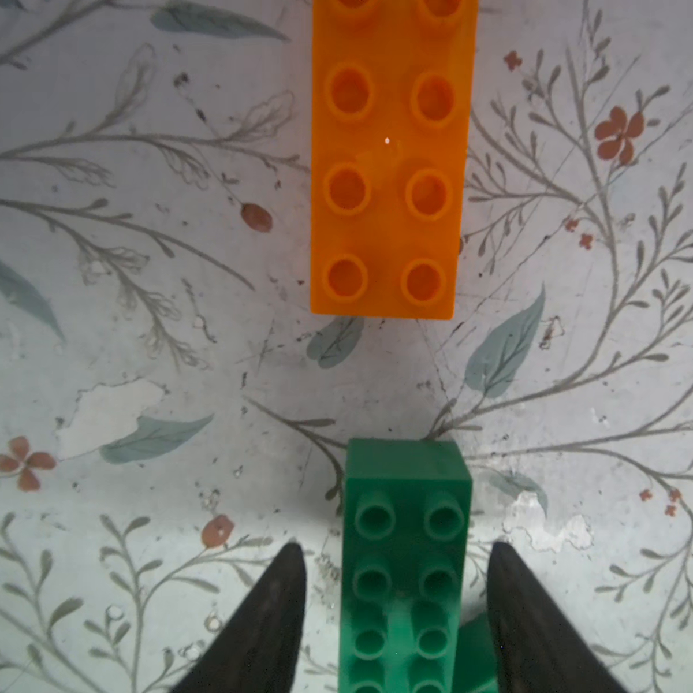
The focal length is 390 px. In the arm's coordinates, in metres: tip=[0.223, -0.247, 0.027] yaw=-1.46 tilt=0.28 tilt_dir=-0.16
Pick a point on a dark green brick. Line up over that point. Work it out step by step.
Dark green brick: pixel (405, 570)
Where the gripper would land: (402, 562)
Gap right in the picture ≈ 0.001 m
Gap up in the picture ≈ -0.001 m
Picture right, in the arm's axes = (cos(yaw), sin(yaw)) = (cos(-1.46), sin(-1.46)) = (0.111, -0.994)
Picture up, in the arm's axes = (-sin(yaw), cos(yaw)) = (0.994, 0.111)
Move = gap right · picture right + gap up · picture up = 0.001 · (0.111, -0.994) + (-0.001) · (0.994, 0.111) = (-0.001, -0.001) m
New position = tip + move = (0.223, -0.247) + (-0.001, -0.001) = (0.222, -0.248) m
Distance to move = √((-0.001)² + (-0.001)²) = 0.001 m
Lined up already (within 0.02 m)? 0.001 < 0.02, so yes
